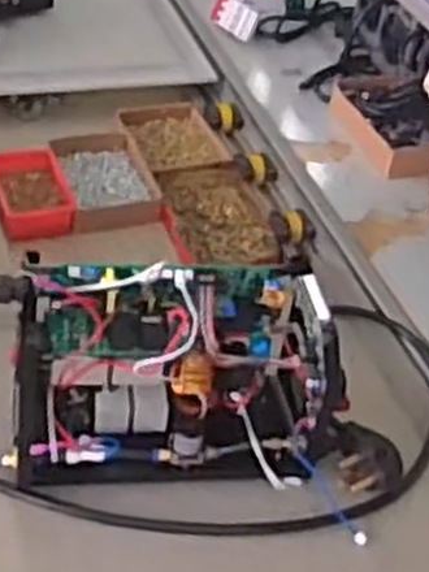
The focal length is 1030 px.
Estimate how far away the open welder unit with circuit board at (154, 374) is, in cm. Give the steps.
Endpoints: (15, 374), (344, 382)
Physical size ~ 31.5 cm
Size in the image = sqrt((344 - 15)**2 + (382 - 374)**2) = 329 px
Depth = focal length * physical size / size in the image = 1030 * 31.5 / 329 = 98.6 cm
